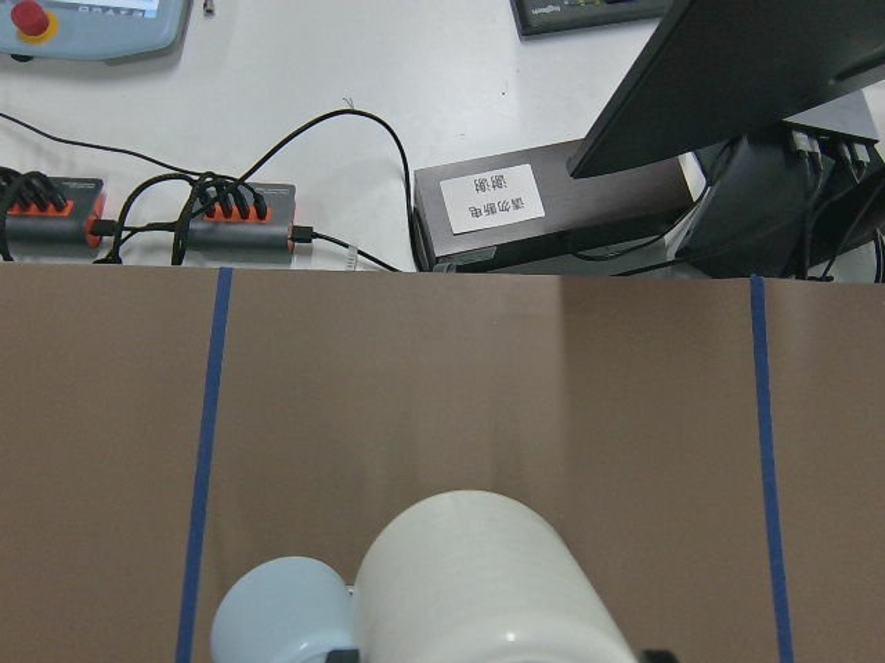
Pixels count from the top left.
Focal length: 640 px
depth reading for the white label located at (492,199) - 536mm
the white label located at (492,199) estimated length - 78mm
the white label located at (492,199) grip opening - 48mm
